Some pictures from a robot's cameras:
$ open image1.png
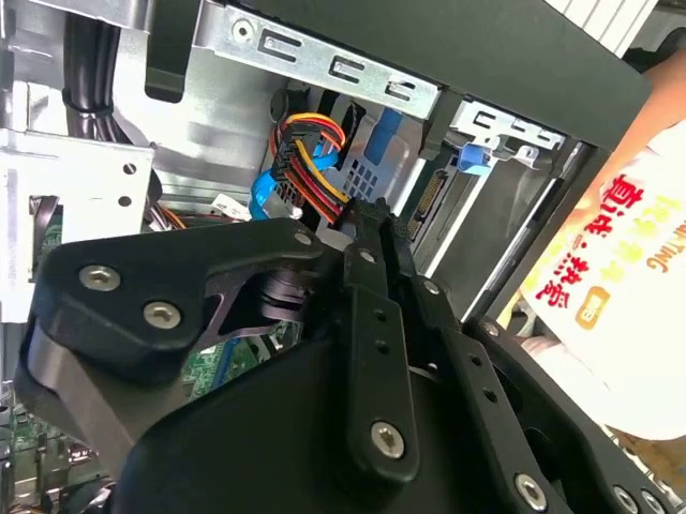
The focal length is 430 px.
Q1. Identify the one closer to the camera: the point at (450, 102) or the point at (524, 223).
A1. the point at (450, 102)

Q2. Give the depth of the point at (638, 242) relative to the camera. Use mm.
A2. 637 millimetres

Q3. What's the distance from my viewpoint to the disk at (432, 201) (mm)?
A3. 204 millimetres

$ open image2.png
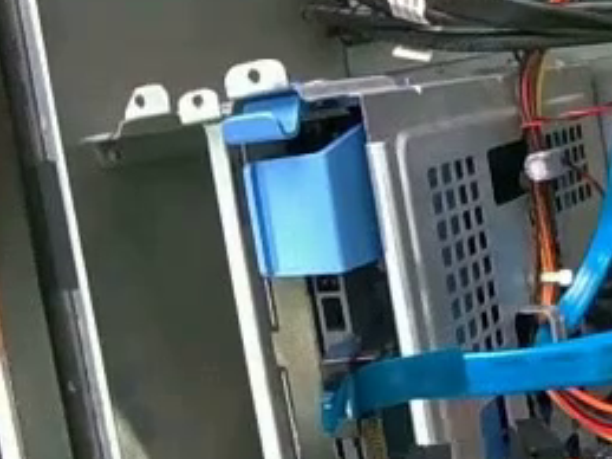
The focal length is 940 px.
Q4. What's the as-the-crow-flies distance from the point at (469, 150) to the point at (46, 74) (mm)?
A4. 105 millimetres

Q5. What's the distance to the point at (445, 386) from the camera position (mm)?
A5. 164 millimetres

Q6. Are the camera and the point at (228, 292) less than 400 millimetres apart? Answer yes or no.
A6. yes

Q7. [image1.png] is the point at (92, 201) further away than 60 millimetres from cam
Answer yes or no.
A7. yes

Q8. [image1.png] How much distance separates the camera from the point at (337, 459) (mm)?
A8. 61 millimetres

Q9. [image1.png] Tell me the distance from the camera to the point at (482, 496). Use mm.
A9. 65 millimetres

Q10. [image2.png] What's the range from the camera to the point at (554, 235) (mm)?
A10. 264 millimetres

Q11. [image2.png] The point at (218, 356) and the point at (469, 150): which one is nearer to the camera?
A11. the point at (469, 150)

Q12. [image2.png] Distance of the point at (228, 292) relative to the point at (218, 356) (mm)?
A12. 21 millimetres

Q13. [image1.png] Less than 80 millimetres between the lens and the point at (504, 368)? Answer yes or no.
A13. no

